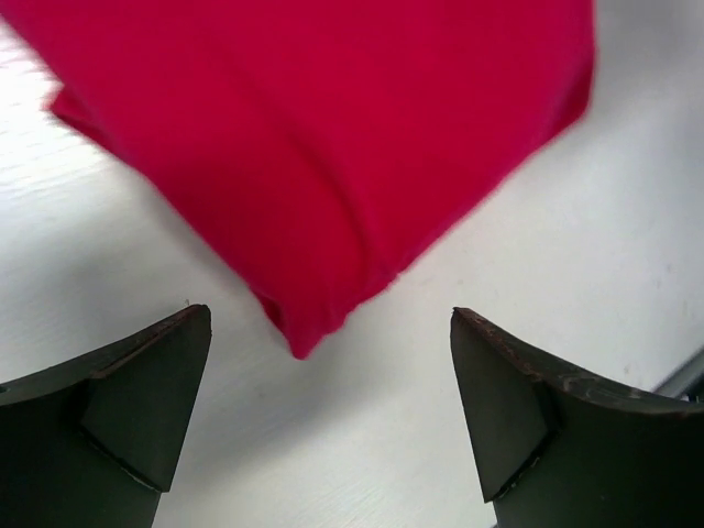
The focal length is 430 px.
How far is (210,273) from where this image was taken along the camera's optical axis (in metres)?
0.184

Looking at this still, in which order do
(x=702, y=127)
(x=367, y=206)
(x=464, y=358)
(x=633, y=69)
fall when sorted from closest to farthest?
1. (x=464, y=358)
2. (x=367, y=206)
3. (x=633, y=69)
4. (x=702, y=127)

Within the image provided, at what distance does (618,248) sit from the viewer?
1.000 feet

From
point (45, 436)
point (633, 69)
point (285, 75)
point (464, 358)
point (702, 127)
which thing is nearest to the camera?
point (45, 436)

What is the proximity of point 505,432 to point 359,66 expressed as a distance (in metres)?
0.152

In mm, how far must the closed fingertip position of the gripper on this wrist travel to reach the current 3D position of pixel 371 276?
64

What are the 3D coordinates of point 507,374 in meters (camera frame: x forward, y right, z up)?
(0.097, 0.037, -0.024)

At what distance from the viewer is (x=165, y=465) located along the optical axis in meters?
0.115

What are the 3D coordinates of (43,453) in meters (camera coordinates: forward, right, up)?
(0.069, -0.049, -0.030)

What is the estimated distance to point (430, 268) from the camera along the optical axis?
23.6cm

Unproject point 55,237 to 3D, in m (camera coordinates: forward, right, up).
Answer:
(0.157, -0.106, 0.011)

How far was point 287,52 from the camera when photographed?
0.169m

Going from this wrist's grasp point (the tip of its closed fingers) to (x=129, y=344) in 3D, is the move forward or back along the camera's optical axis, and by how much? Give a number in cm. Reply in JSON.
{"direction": "back", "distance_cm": 4.4}

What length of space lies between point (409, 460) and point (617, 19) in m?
0.293

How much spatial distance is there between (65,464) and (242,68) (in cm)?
14.2

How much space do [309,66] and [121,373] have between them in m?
0.136

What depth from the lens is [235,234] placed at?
17.6 cm

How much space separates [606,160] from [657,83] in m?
0.064

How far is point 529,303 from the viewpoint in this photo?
0.277 m

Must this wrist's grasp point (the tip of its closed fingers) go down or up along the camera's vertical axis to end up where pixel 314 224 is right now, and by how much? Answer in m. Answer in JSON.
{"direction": "up", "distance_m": 0.035}

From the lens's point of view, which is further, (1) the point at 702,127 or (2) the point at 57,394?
(1) the point at 702,127

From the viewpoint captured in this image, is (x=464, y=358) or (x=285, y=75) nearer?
(x=464, y=358)

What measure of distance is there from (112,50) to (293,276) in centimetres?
10.6

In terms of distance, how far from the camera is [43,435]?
2.73 inches

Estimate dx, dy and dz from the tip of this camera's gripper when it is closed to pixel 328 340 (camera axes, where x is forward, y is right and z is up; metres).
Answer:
(0.068, -0.002, -0.020)

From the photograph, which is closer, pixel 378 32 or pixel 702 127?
pixel 378 32

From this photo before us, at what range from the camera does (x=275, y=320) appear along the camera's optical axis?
0.201 m
